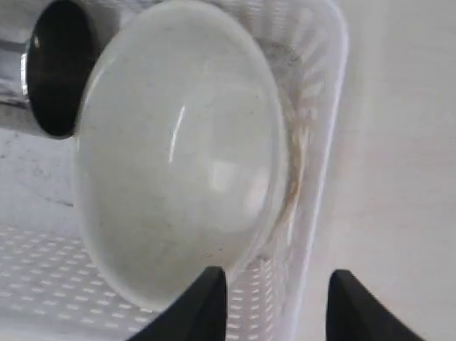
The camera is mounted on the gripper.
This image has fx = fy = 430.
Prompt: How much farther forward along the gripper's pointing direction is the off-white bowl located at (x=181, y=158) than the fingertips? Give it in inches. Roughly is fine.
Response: ~5 inches

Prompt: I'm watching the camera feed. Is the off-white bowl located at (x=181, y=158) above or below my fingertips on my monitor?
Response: above

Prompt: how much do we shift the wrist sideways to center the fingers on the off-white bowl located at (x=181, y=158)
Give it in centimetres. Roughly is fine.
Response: left by 5 centimetres

